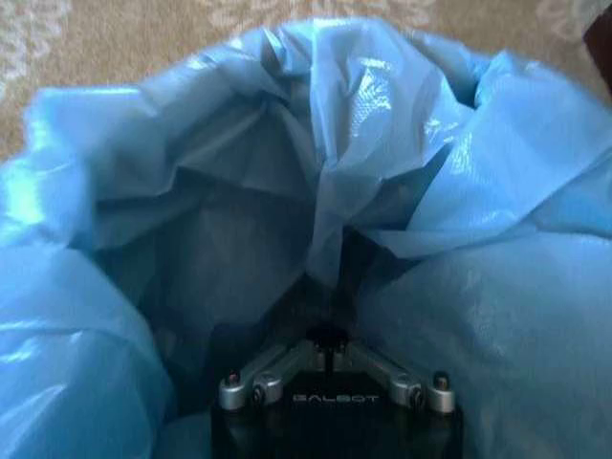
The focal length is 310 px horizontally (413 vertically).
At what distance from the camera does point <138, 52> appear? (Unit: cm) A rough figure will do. Around 45 centimetres.
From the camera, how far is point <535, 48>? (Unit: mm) Around 516 millimetres.
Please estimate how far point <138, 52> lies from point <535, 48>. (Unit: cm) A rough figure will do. Around 63 centimetres.
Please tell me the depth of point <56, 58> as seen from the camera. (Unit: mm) Around 430 millimetres.
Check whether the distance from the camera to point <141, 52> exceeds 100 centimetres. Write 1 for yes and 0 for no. 0
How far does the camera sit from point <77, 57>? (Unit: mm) Around 433 millimetres.
